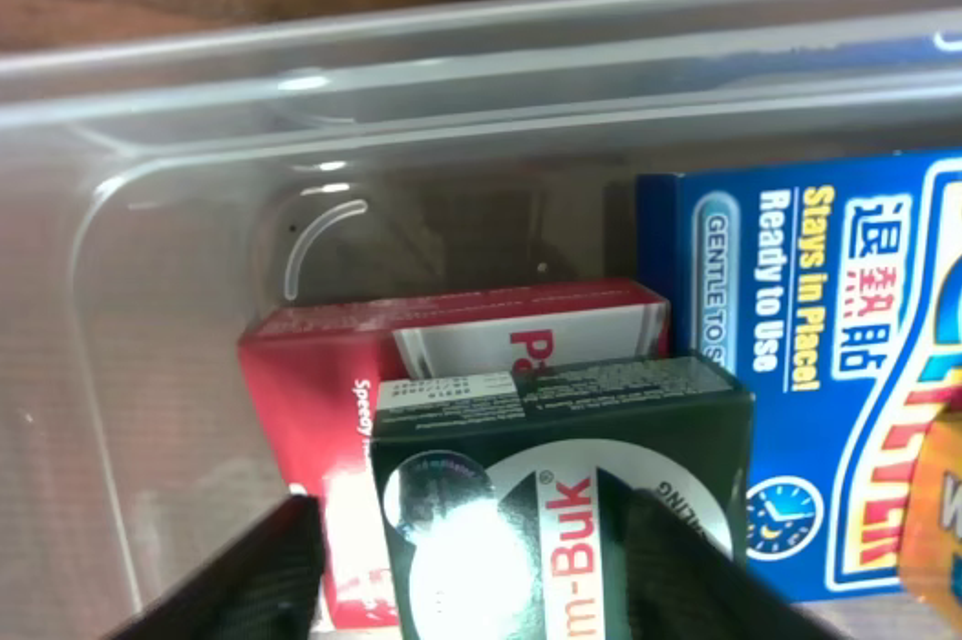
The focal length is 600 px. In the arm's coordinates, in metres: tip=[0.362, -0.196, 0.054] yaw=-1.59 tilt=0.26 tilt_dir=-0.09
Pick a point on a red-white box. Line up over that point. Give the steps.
Red-white box: at (320, 353)
Where the gripper would land: (451, 509)
Error right in the picture ≈ -0.025 m
Error up in the picture ≈ 0.021 m
Picture right, in the arm's axes = (cos(yaw), sin(yaw)) = (cos(-1.59), sin(-1.59)) = (-0.019, -1.000)
Picture up, in the arm's axes = (-sin(yaw), cos(yaw)) = (1.000, -0.019)
Move = error right × picture right + error up × picture up = -0.025 × (-0.019, -1.000) + 0.021 × (1.000, -0.019) = (0.021, 0.025) m
Target = tip + move = (0.362, -0.196) + (0.021, 0.025) = (0.383, -0.171) m
Length of the move = √(0.021² + 0.025²) = 0.033 m
Lined up to begin with (within 0.02 m)? 0.033 ≥ 0.02, so no
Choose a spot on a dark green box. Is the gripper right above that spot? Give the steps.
Dark green box: at (516, 454)
Where the gripper would land: (451, 509)
Error right in the picture ≈ 0.011 m
Error up in the picture ≈ 0.010 m
Picture right, in the arm's axes = (cos(yaw), sin(yaw)) = (cos(-1.59), sin(-1.59)) = (-0.019, -1.000)
Picture up, in the arm's axes = (-sin(yaw), cos(yaw)) = (1.000, -0.019)
Move = error right × picture right + error up × picture up = 0.011 × (-0.019, -1.000) + 0.010 × (1.000, -0.019) = (0.010, -0.011) m
Target = tip + move = (0.362, -0.196) + (0.010, -0.011) = (0.372, -0.207) m
Length of the move = √(0.010² + (-0.011)²) = 0.015 m
Lined up (within 0.02 m)? 0.015 < 0.02, so yes
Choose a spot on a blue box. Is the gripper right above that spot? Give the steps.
Blue box: at (842, 267)
Where the gripper would land: (451, 509)
Error right in the picture ≈ 0.077 m
Error up in the picture ≈ 0.037 m
Picture right, in the arm's axes = (cos(yaw), sin(yaw)) = (cos(-1.59), sin(-1.59)) = (-0.019, -1.000)
Picture up, in the arm's axes = (-sin(yaw), cos(yaw)) = (1.000, -0.019)
Move = error right × picture right + error up × picture up = 0.077 × (-0.019, -1.000) + 0.037 × (1.000, -0.019) = (0.036, -0.078) m
Target = tip + move = (0.362, -0.196) + (0.036, -0.078) = (0.398, -0.274) m
Length of the move = √(0.036² + (-0.078)²) = 0.086 m
Lined up (within 0.02 m)? 0.086 ≥ 0.02, so no
